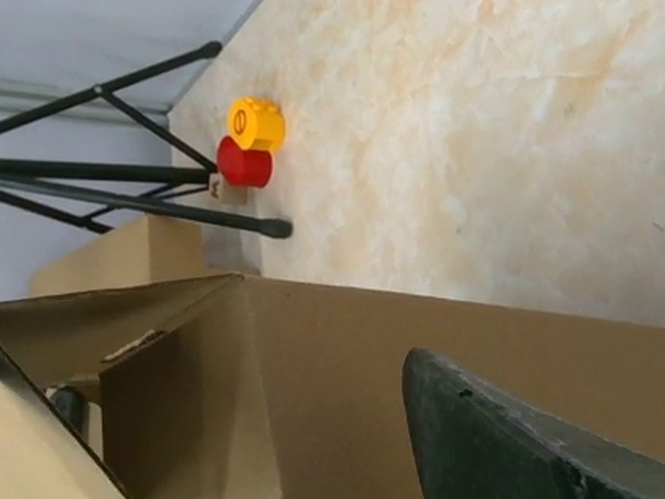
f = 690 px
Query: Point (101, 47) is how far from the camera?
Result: 780 millimeters
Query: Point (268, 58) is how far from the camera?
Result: 685 millimeters
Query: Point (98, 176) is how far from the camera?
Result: 668 millimeters
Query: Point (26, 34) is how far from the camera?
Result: 728 millimeters
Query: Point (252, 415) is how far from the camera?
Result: 153 millimeters
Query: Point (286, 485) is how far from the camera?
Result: 143 millimeters
